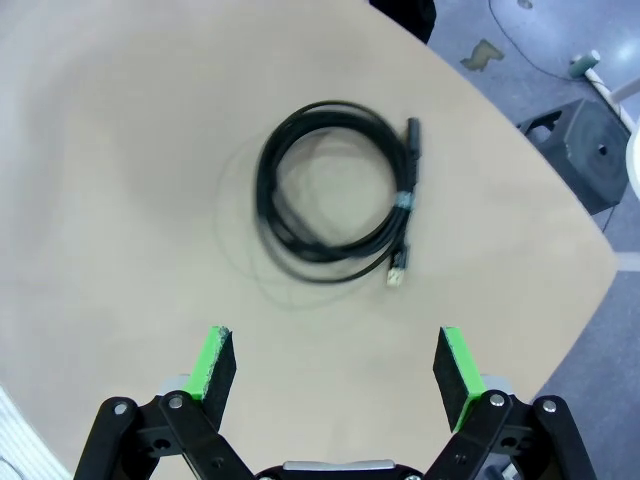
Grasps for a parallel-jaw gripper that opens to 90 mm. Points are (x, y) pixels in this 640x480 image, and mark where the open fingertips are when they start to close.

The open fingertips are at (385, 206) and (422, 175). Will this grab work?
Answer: No

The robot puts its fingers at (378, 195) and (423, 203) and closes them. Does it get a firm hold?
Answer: Yes

